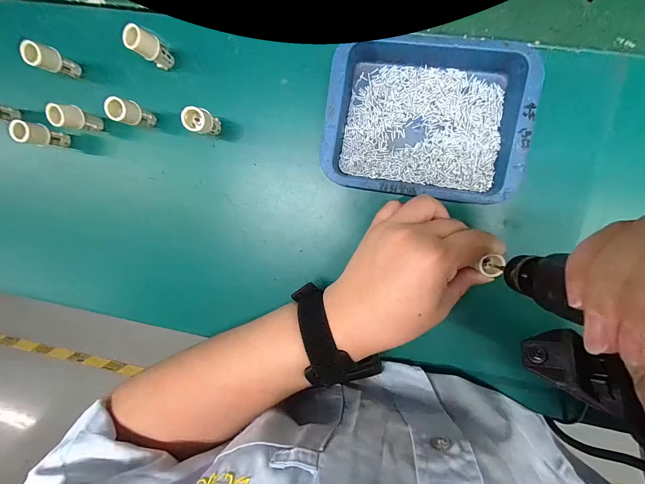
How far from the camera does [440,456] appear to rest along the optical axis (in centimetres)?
16.0

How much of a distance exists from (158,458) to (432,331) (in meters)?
0.238

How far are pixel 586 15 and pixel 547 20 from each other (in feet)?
0.093

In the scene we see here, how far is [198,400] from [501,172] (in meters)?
0.292

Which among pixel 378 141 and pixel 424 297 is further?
pixel 378 141

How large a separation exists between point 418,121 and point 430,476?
0.246m

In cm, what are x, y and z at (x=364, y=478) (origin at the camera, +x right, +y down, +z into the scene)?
(2.2, 12.0, 14.7)

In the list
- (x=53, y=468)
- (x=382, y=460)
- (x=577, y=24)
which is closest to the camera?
(x=382, y=460)

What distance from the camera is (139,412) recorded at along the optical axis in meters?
0.215

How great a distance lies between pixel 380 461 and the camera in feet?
0.513

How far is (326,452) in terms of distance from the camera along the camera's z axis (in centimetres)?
16.0

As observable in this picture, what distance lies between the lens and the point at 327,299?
22.2cm

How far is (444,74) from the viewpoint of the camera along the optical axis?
238 millimetres

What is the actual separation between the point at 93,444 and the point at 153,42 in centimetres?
30.9

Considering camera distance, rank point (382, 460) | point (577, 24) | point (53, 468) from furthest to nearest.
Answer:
point (577, 24), point (53, 468), point (382, 460)

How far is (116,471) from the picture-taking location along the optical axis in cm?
18.2

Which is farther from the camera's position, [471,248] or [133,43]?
[133,43]

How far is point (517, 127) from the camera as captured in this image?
219 mm

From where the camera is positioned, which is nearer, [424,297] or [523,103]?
[424,297]

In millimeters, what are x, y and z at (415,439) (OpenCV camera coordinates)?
(56, 117, 171)

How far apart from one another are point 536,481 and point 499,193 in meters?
0.182

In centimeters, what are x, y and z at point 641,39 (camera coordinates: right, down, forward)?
(24.7, -15.7, 22.1)

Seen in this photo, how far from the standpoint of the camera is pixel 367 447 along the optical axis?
0.540 ft
